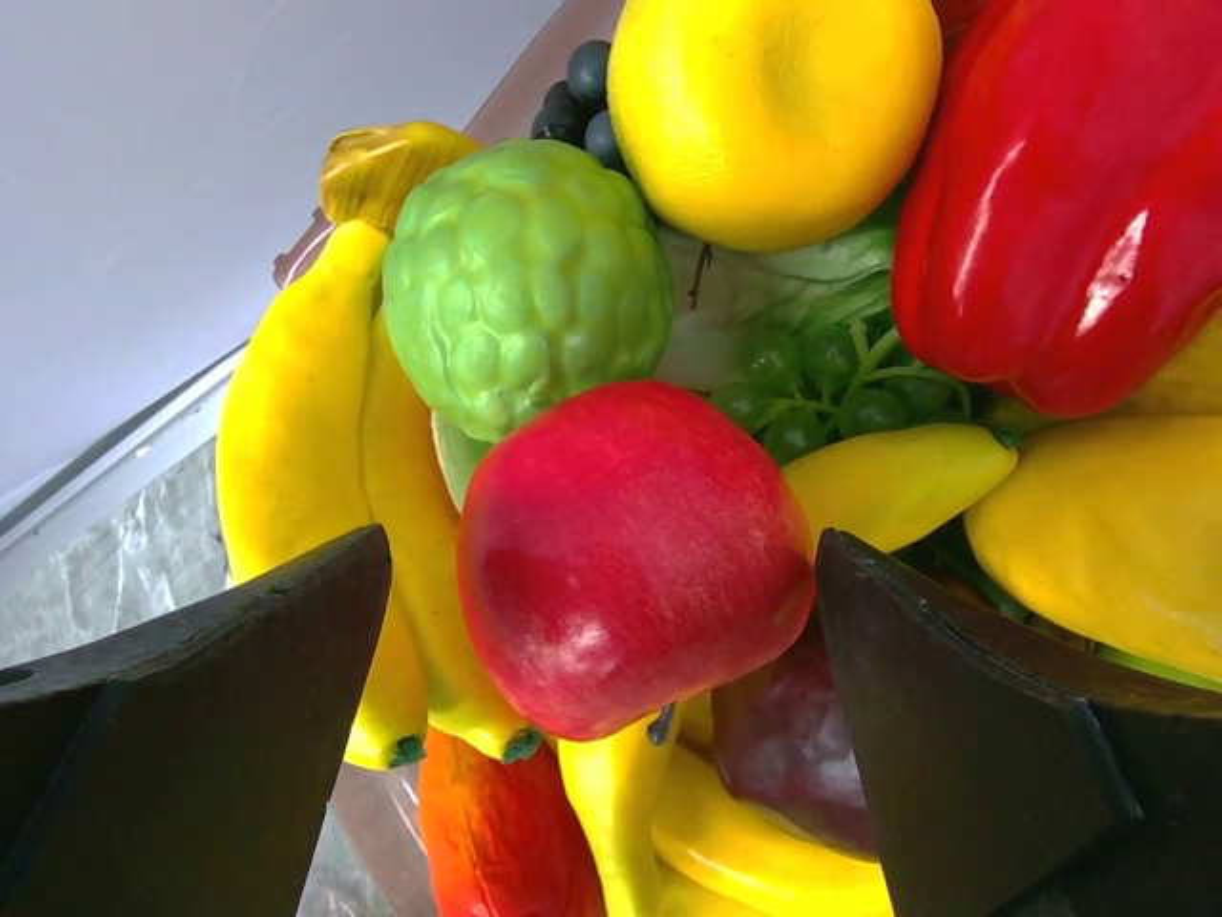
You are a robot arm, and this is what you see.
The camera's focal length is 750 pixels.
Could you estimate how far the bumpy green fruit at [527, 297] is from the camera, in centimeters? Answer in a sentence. The camera is separated from the bumpy green fruit at [527, 297] by 16.3 centimeters.
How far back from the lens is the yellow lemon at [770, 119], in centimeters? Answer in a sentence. From where the picture was taken, the yellow lemon at [770, 119] is about 15.5 centimeters away.
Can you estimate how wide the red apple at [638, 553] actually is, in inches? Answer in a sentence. Side to side, the width of the red apple at [638, 553] is about 2.8 inches.
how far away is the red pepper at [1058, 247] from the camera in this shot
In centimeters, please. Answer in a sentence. The red pepper at [1058, 247] lies at roughly 14.2 centimeters from the camera.
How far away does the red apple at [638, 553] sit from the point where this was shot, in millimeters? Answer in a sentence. From the lens, the red apple at [638, 553] is about 138 millimeters away.
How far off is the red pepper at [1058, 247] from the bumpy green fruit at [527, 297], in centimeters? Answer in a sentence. In the real scene, the bumpy green fruit at [527, 297] and the red pepper at [1058, 247] are separated by 10.6 centimeters, point to point.
